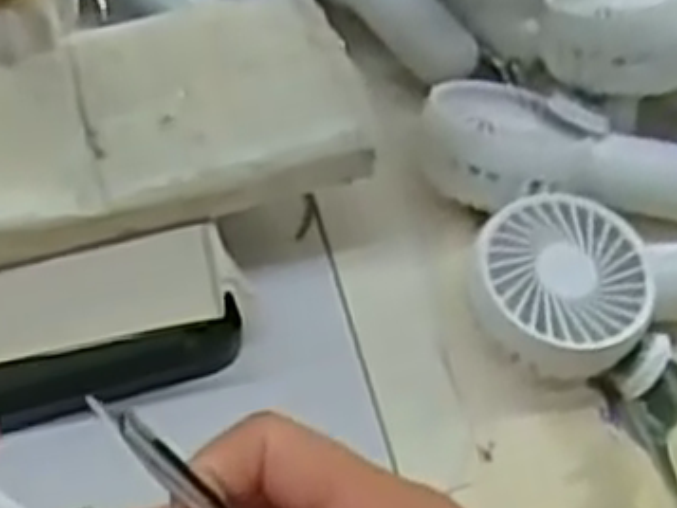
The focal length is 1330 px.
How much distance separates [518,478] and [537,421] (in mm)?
21

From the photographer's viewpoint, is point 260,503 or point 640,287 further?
point 640,287

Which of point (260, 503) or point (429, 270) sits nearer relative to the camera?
point (260, 503)

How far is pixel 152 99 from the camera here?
420 mm

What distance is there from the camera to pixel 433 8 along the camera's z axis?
489 mm

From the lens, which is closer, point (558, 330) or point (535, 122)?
point (558, 330)

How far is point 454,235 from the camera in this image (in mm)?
447

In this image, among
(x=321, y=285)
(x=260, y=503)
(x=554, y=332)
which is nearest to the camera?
(x=260, y=503)

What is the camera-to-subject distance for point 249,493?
12.77 inches

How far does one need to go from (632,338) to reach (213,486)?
0.153m

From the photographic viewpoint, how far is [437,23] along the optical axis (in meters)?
0.490

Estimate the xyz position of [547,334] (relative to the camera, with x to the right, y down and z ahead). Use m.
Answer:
(0.063, 0.024, 0.404)

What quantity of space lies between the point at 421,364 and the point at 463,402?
0.060 feet

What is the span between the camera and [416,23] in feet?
1.606

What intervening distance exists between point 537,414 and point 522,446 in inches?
0.49

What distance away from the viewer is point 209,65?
42.9 centimetres

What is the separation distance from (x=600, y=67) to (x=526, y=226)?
0.064 m

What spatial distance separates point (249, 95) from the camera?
1.388ft

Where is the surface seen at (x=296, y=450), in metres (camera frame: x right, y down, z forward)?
(-0.010, 0.048, 0.325)

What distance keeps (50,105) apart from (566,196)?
0.166 metres

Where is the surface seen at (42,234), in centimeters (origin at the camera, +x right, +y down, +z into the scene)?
(-8.8, -0.6, 39.6)

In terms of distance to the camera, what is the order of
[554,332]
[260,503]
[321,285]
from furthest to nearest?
[321,285], [554,332], [260,503]

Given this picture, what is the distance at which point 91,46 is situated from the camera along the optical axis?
435mm
